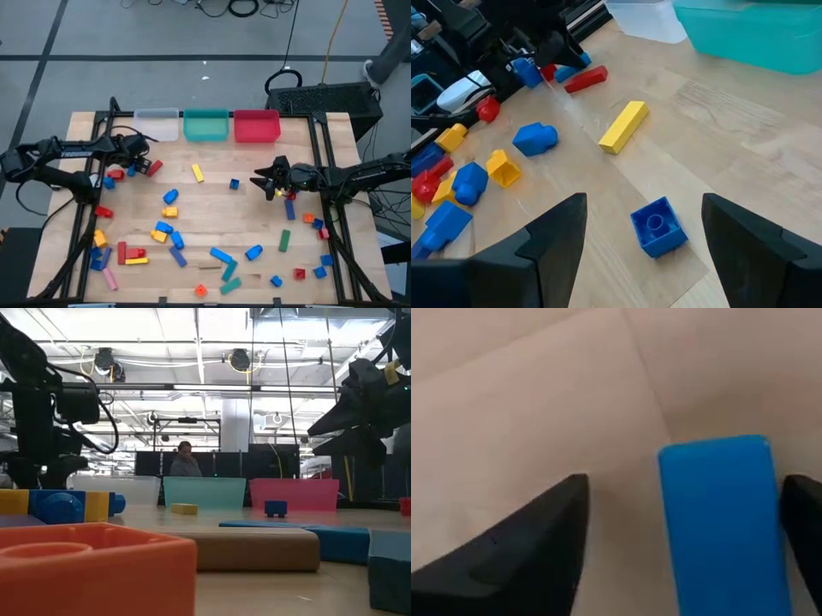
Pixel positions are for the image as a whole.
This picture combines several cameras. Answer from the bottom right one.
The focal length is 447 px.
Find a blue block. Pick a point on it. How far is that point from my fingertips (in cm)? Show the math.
Where the fingertips would meet: at (685, 500), depth ≈ 11.0 cm
Blue block: at (720, 542), depth ≈ 8.8 cm
Ahead = object depth - fingertip depth = 8.8 - 11.0 = -2.2 cm
Right of the fingertips ≈ 0.5 cm
Down from the fingertips ≈ 0.5 cm
Distance = sqrt(ahead^2 + right^2 + down^2) = sqrt((-2.2)^2 + 0.5^2 + 0.5^2) = 2.3 cm
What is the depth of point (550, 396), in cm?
10.5
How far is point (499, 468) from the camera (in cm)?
10.8
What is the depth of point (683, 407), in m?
0.101
